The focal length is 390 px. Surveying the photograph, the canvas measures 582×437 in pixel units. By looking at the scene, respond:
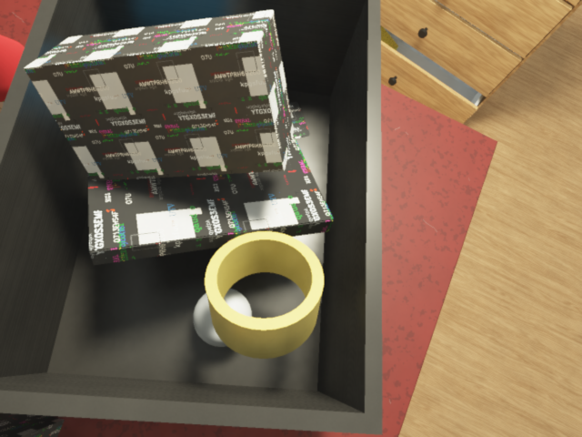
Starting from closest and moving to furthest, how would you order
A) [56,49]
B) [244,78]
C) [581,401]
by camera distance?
[244,78]
[56,49]
[581,401]

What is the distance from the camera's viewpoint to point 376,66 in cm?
36.1

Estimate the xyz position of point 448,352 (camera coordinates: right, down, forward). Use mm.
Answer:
(449, 381, 1123)

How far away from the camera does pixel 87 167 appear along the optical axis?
12.83 inches

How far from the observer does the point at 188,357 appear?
0.417 meters

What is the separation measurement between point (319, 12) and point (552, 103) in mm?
1431

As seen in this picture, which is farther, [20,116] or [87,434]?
[87,434]

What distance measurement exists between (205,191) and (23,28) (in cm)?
39.1

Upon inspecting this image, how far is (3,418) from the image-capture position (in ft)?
1.114

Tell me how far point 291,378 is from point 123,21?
1.436 ft

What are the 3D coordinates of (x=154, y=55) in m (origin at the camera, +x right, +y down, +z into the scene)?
(-0.088, -0.105, 0.253)

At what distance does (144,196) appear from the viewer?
0.343m

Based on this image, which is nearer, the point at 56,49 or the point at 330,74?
the point at 56,49

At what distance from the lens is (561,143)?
55.75 inches

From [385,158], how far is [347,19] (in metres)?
0.183

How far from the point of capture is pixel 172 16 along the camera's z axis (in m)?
0.435

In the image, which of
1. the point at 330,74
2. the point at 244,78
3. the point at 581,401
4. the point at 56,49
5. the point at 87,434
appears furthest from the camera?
the point at 581,401

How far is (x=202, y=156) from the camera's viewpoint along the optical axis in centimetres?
30.4

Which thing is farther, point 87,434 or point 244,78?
point 87,434

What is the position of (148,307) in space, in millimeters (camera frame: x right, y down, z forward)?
(-154, 96, 428)

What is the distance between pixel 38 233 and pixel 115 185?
0.083 m

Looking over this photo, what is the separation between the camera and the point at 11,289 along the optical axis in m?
0.319

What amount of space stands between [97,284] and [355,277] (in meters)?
0.283
